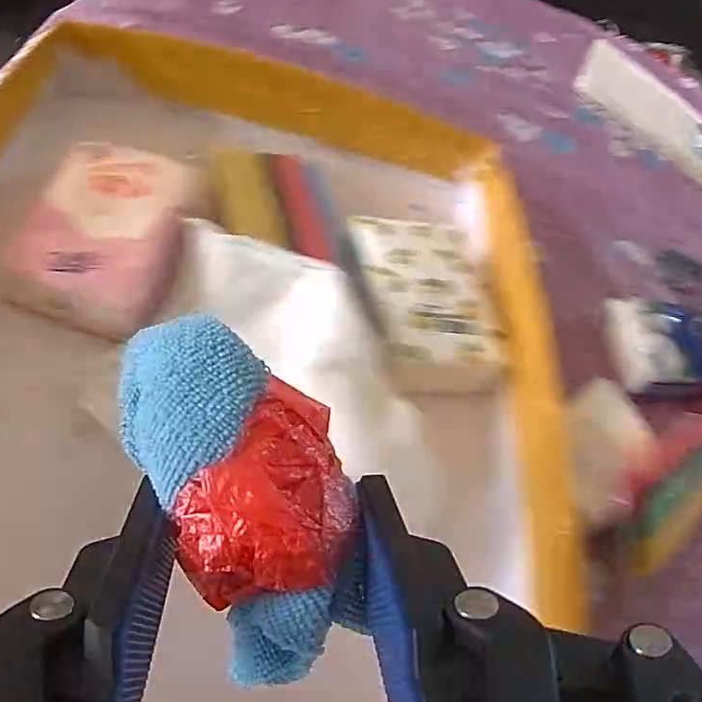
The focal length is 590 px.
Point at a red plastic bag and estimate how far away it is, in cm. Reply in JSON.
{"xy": [267, 522], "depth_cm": 9.3}
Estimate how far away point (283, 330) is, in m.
0.20
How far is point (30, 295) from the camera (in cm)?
19.0
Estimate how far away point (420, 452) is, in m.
0.19
